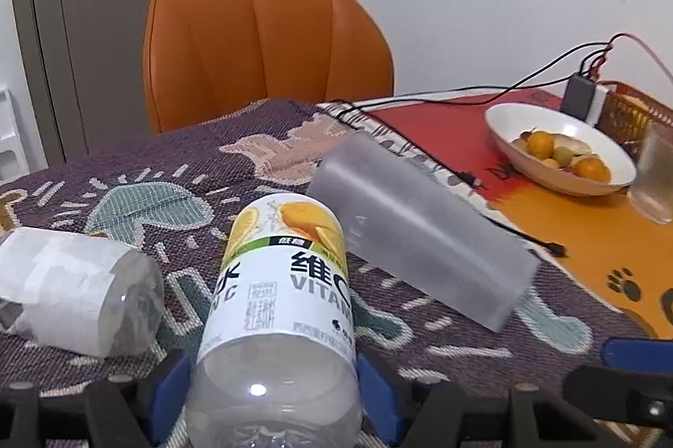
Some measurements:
Would a robot that believes the lemon label near [282, 278] is further left than the frosted cup near [400, 221] in this view be mistaken? Return JSON. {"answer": "no"}
To crop the lemon label near [282, 278] out of this picture while leaving the frosted cup near [400, 221] in, which edge, right or left, should the crop come from? Return JSON. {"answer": "left"}
